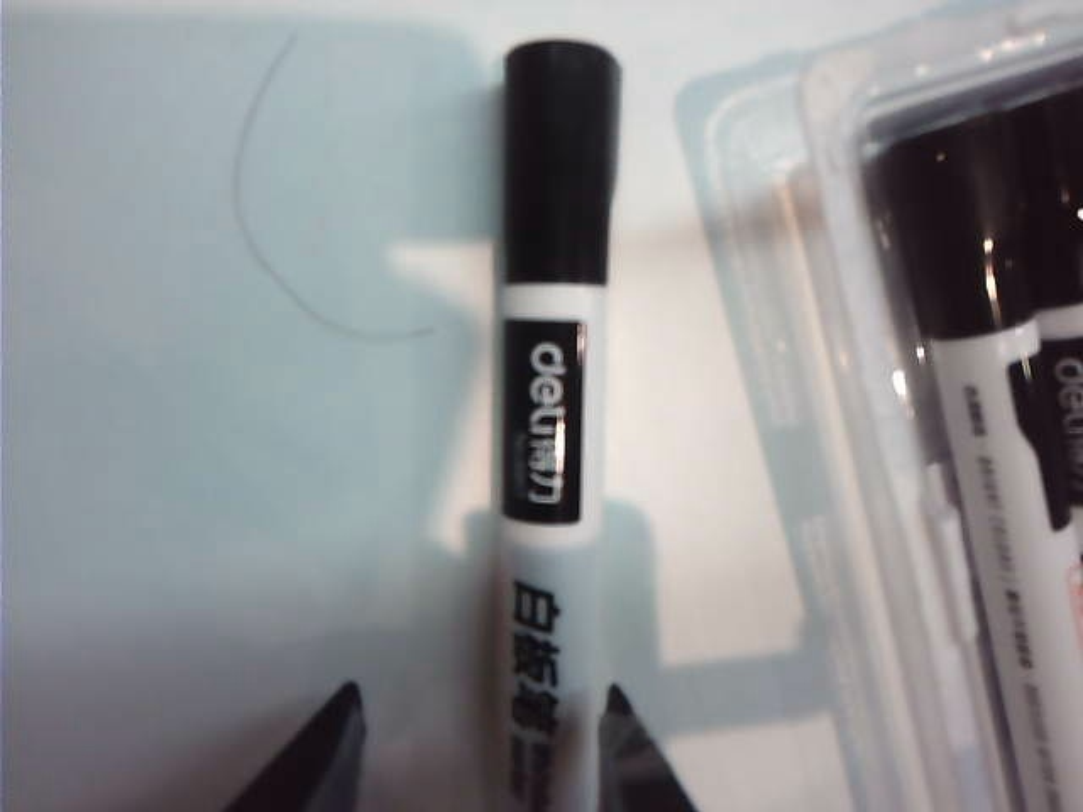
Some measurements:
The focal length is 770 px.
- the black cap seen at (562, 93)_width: 15mm
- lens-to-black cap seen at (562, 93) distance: 98mm
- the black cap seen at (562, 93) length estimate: 30mm
